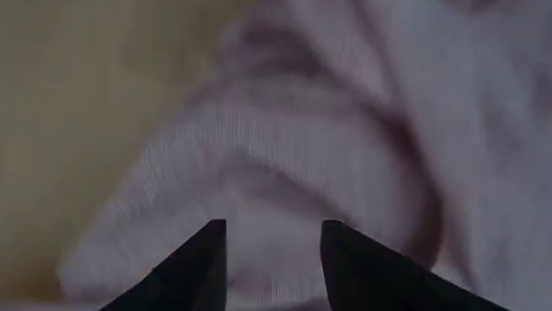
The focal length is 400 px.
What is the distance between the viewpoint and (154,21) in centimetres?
21.4

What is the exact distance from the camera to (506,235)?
16.8cm

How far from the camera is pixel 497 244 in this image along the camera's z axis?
0.166 m

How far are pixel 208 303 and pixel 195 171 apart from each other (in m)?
0.153

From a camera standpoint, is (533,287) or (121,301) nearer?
(121,301)

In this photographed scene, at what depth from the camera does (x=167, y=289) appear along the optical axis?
64 mm

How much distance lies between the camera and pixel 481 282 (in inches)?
6.39

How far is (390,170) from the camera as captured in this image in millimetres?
180

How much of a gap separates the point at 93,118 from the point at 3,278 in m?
0.099

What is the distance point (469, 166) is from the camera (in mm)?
167

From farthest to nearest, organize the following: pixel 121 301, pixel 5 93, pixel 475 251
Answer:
pixel 5 93, pixel 475 251, pixel 121 301

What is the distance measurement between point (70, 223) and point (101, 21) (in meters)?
0.112

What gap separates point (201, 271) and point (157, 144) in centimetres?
15.6

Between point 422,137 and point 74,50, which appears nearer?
point 422,137

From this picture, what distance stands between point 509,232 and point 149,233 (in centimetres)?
17.4

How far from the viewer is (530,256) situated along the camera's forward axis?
0.565ft

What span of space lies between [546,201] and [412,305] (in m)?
0.145

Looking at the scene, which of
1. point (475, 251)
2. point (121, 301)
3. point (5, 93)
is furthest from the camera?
point (5, 93)

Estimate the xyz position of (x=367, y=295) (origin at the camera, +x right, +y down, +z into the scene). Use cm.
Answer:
(1.7, 2.7, 7.7)

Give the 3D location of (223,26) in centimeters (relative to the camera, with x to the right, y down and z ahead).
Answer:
(-3.0, -7.3, 22.4)

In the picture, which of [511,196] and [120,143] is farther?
[120,143]

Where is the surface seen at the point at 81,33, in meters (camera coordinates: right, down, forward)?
(-0.105, -0.066, 0.205)

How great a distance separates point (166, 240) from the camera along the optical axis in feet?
0.713
